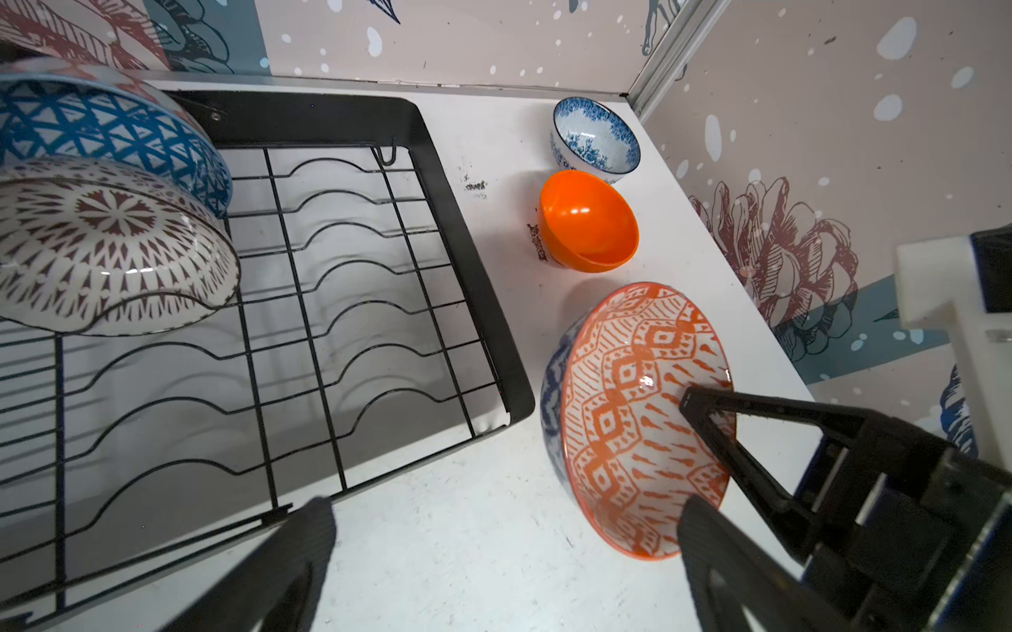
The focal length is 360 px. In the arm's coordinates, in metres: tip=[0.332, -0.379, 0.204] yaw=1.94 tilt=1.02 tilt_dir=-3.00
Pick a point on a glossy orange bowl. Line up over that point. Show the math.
Glossy orange bowl: pixel (588, 227)
Spot straight below the gripper: (410, 518)
Gap right in the image ≈ 0.158 m
Gap up in the image ≈ 0.264 m
Image right, in the arm's axes = (cos(yaw), sin(yaw)) = (cos(1.94), sin(1.94)) = (-0.361, 0.933)
Image up, in the arm's axes = (-sin(yaw), cos(yaw)) = (-0.933, -0.361)
Move = gap right * image right + gap up * image up = 0.158 * (-0.361, 0.933) + 0.264 * (-0.933, -0.361) = (-0.303, 0.052) m
Goal = tip + move = (0.332, -0.379) + (-0.303, 0.052) = (0.029, -0.327) m
Distance to move = sqrt((-0.303)^2 + 0.052^2) = 0.307 m
Lined up to begin with (within 0.02 m)? 0.307 >= 0.02, so no
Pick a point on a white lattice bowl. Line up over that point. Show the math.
White lattice bowl: pixel (117, 255)
Spot straight below the gripper: (410, 518)
Gap right in the image ≈ -0.208 m
Gap up in the image ≈ 0.139 m
Image right, in the arm's axes = (cos(yaw), sin(yaw)) = (cos(1.94), sin(1.94)) = (-0.361, 0.933)
Image up, in the arm's axes = (-sin(yaw), cos(yaw)) = (-0.933, -0.361)
Move = gap right * image right + gap up * image up = -0.208 * (-0.361, 0.933) + 0.139 * (-0.933, -0.361) = (-0.055, -0.244) m
Goal = tip + move = (0.332, -0.379) + (-0.055, -0.244) = (0.277, -0.623) m
Distance to move = sqrt((-0.055)^2 + (-0.244)^2) = 0.250 m
Lined up to begin with (within 0.02 m)? 0.250 >= 0.02, so no
